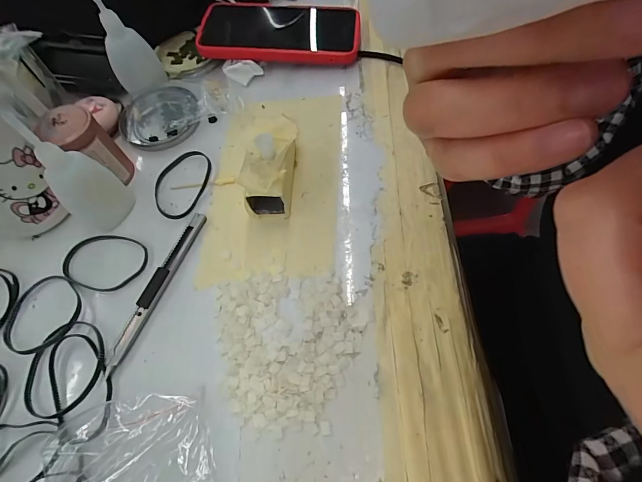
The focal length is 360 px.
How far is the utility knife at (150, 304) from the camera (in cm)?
27.1
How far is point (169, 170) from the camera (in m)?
0.32
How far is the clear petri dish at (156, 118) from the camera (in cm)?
35.1
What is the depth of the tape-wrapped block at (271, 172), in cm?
29.4
